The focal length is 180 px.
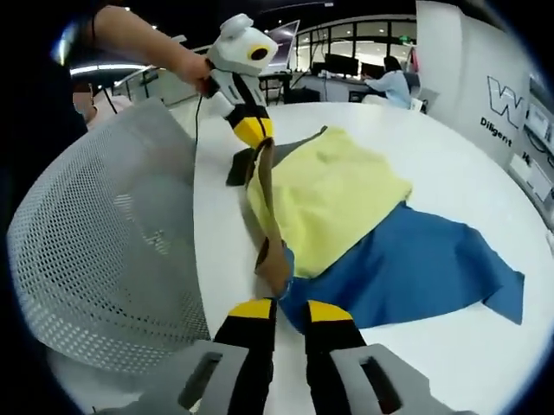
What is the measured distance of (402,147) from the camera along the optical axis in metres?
0.329

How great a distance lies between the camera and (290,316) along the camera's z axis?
11.5 cm

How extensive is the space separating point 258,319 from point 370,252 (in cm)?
11.5

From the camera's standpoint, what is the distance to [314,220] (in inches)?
6.79

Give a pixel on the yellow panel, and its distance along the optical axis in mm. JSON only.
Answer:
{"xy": [333, 194], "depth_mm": 195}

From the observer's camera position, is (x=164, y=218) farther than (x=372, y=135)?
No

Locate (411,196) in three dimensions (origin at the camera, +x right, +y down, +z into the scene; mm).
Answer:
(173, -27, 211)

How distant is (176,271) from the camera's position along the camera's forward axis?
14.9 centimetres

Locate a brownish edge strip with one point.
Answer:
[270, 217]

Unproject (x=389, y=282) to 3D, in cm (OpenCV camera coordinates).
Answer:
(8.7, 5.6, 13.0)

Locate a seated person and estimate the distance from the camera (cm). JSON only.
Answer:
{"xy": [394, 82], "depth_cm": 133.5}

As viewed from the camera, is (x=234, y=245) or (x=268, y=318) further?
(x=234, y=245)

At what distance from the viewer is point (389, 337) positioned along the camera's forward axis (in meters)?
0.102

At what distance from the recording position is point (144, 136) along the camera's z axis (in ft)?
0.647

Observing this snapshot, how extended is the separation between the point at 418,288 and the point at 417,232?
65 millimetres

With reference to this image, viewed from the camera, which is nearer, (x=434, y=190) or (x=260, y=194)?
(x=260, y=194)

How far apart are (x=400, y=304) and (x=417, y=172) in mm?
246

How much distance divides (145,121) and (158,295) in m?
0.279

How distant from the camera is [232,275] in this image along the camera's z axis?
148 mm

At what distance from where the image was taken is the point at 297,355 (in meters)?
0.101
